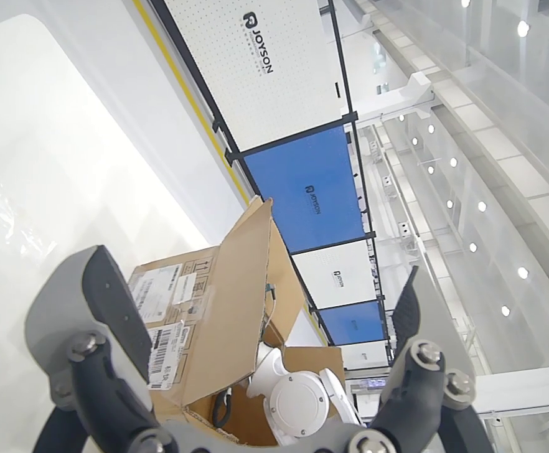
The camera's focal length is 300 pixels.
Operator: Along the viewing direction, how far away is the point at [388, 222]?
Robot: 7.02 m
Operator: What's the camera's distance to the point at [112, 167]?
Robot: 0.49 m
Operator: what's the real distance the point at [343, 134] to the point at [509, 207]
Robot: 4.85 m
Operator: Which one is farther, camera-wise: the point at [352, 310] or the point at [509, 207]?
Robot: the point at [509, 207]
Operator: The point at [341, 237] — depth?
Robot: 3.47 m
